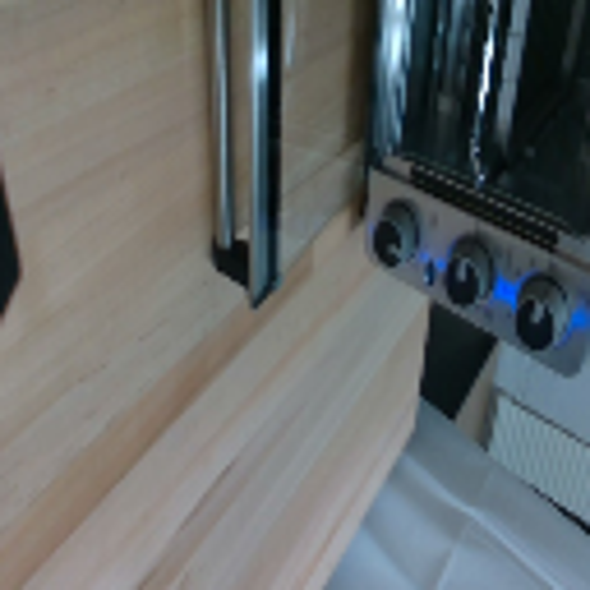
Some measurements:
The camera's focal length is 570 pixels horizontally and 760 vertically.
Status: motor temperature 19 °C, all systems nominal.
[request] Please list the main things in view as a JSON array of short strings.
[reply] ["pale wooden surface", "long metallic bars", "silver panel with dark round knobs", "blue lights", "shiny dark metallic object", "grey-white sheet-like surface"]
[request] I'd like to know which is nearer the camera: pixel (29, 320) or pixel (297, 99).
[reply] Pixel (29, 320).
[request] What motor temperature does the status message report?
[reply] The status message reports a motor temperature of 19 °C.
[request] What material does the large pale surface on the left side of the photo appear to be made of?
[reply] The large pale surface appears to be made of light-coloured wood.
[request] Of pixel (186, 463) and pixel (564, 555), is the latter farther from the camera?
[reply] Yes.
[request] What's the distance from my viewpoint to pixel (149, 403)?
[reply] 36.5 cm.
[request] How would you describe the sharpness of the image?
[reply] The image is blurry and lacks fine detail.
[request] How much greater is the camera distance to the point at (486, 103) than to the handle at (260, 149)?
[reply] 11.2 cm.
